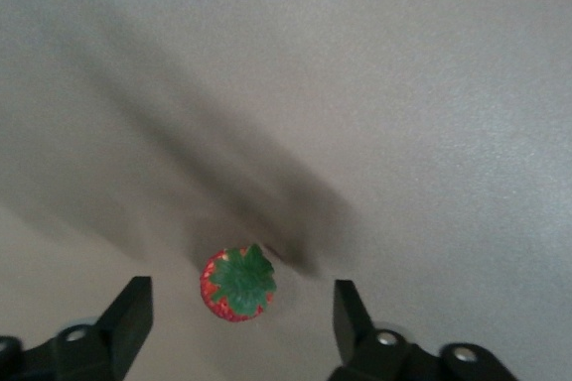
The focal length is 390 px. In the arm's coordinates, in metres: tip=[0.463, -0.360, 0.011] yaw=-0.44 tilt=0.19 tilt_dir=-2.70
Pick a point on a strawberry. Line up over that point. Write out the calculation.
Strawberry: at (238, 287)
Going straight down, the gripper lands at: (243, 307)
Offset right in the image ≈ -0.002 m
Offset up in the image ≈ 0.010 m
Image right, in the arm's axes = (cos(yaw), sin(yaw)) = (cos(-0.44), sin(-0.44)) = (0.905, -0.426)
Image up, in the arm's axes = (-sin(yaw), cos(yaw)) = (0.426, 0.905)
Move = offset right * image right + offset up * image up = -0.002 * (0.905, -0.426) + 0.010 * (0.426, 0.905) = (0.002, 0.010) m
Goal = tip + move = (0.463, -0.360) + (0.002, 0.010) = (0.465, -0.350) m
Distance to move = sqrt(0.002^2 + 0.010^2) = 0.010 m
Lined up to begin with (within 0.02 m)? 0.010 < 0.02, so yes
